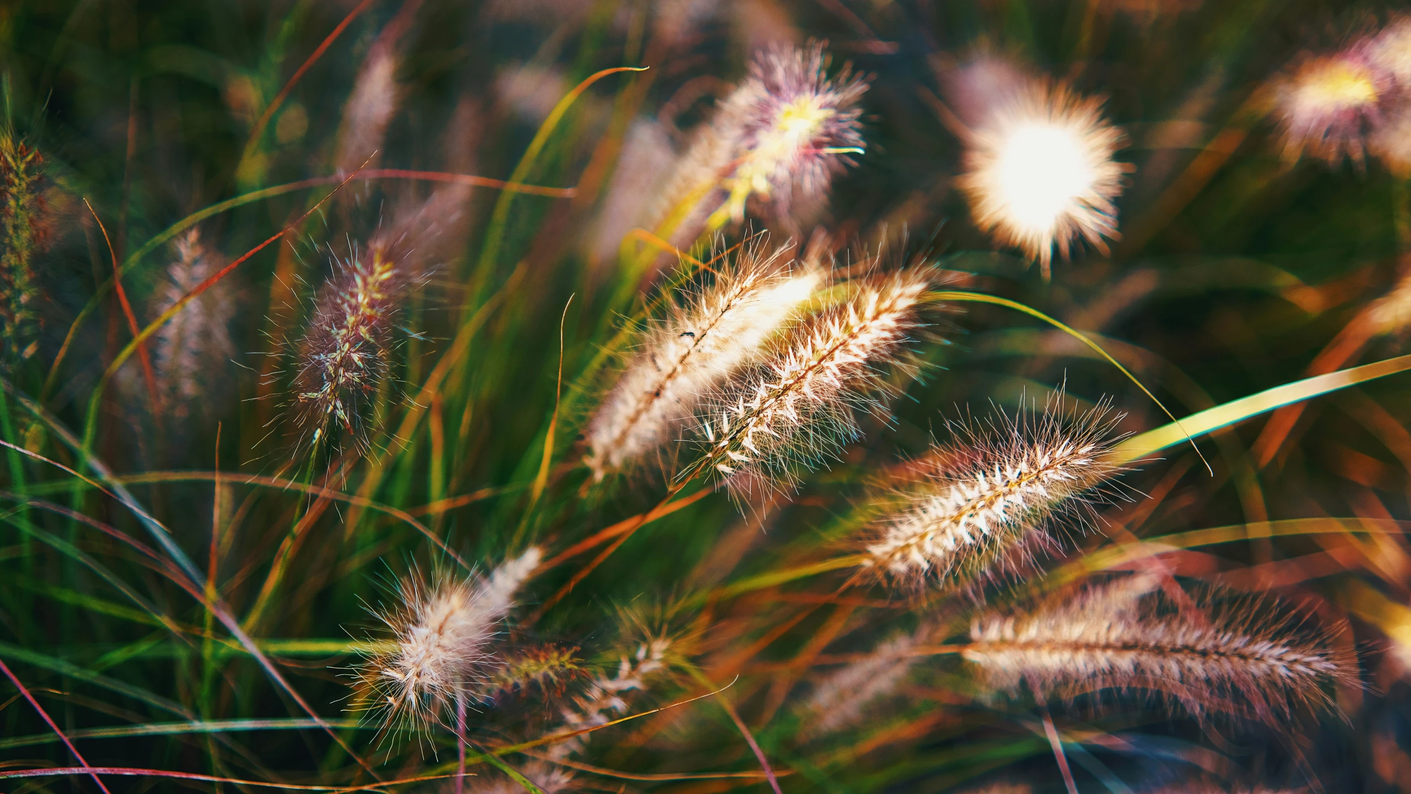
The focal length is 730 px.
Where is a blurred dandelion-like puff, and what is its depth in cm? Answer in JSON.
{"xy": [1046, 172], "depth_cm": 16.9}
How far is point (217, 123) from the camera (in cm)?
22.0
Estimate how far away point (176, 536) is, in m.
0.175
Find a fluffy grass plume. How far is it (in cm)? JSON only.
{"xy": [1160, 650], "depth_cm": 14.6}
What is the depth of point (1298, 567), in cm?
21.1
